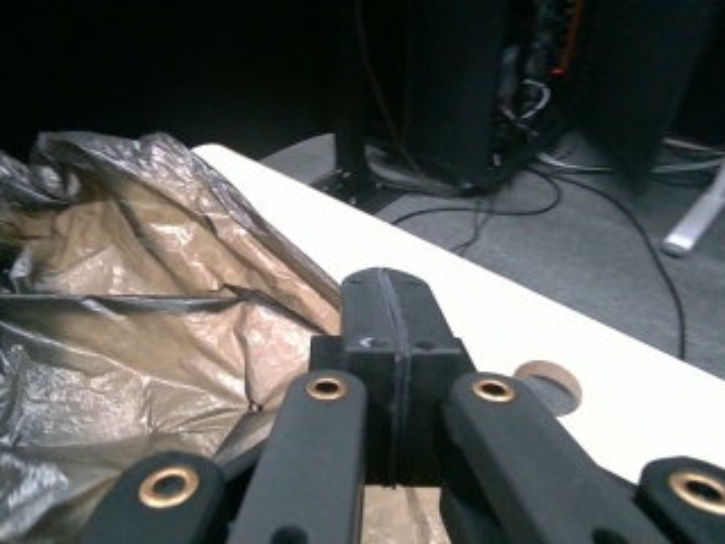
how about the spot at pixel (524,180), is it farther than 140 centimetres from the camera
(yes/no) Yes.
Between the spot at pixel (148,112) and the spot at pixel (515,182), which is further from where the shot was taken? The spot at pixel (515,182).
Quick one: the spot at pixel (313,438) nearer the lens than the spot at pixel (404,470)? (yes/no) Yes.
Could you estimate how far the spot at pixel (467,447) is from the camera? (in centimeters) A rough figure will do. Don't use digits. Six centimetres.
